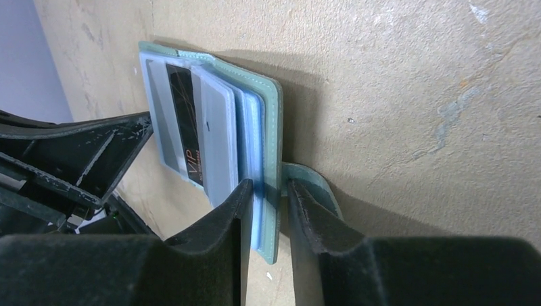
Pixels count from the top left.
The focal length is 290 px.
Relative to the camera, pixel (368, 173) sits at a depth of 5 inches.
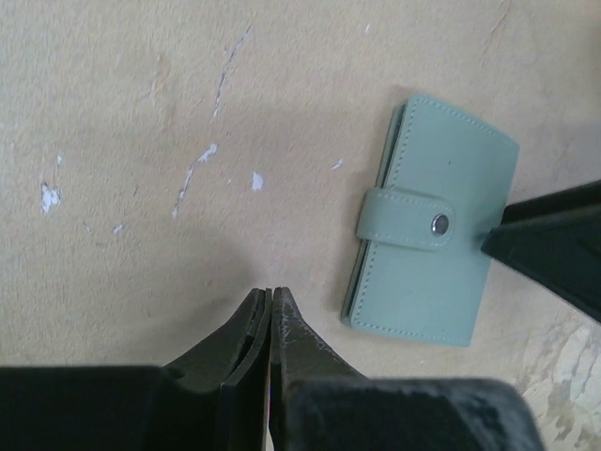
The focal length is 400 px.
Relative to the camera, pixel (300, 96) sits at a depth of 6 inches.
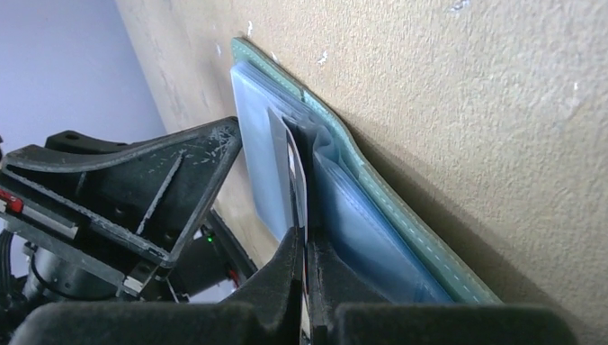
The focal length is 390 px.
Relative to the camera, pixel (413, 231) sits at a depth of 4 inches.
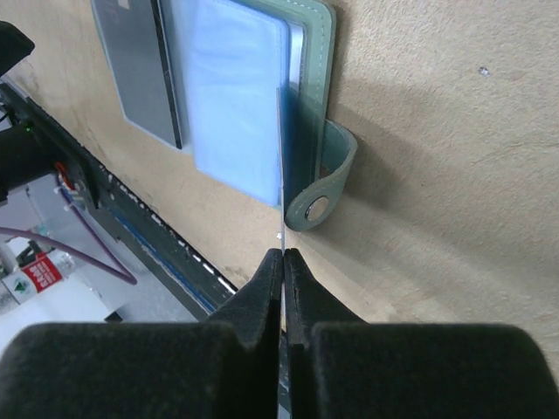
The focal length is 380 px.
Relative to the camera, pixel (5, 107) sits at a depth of 18 inches.
